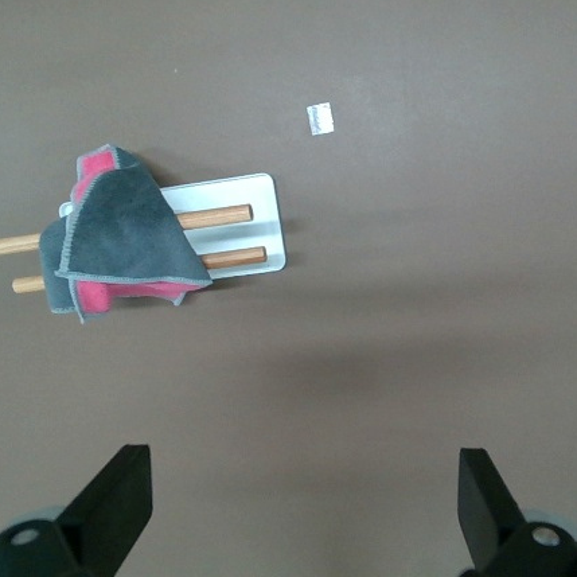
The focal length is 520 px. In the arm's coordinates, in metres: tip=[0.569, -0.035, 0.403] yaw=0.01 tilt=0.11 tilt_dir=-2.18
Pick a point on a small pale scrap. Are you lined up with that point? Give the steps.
Small pale scrap: at (320, 121)
Going straight down, the gripper lands at: (354, 251)
Gap right in the picture: about -0.034 m
Gap up in the picture: about 0.137 m
Picture right, in the arm's axes = (cos(yaw), sin(yaw)) = (cos(0.01), sin(0.01)) = (1.000, 0.010)
Picture up, in the arm's axes = (-sin(yaw), cos(yaw)) = (-0.010, 1.000)
Move = gap right * picture right + gap up * picture up = -0.034 * (1.000, 0.010) + 0.137 * (-0.010, 1.000) = (-0.035, 0.137) m
Target = tip + move = (0.569, -0.035) + (-0.035, 0.137) = (0.534, 0.102) m
Length of the move = sqrt((-0.035)^2 + 0.137^2) = 0.141 m
Lined up (within 0.02 m)? 0.141 >= 0.02, so no
